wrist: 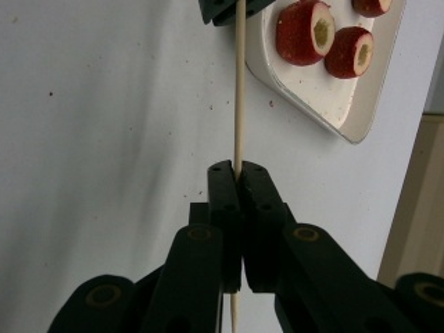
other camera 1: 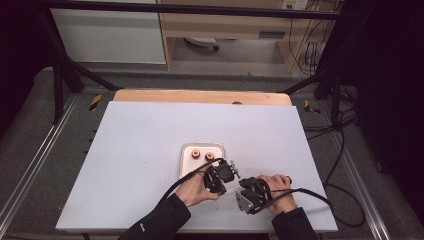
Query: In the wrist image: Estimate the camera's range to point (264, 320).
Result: 20.7 cm
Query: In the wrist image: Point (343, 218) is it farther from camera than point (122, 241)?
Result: yes
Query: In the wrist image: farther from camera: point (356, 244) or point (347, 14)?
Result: point (356, 244)
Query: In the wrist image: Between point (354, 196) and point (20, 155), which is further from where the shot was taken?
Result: point (354, 196)
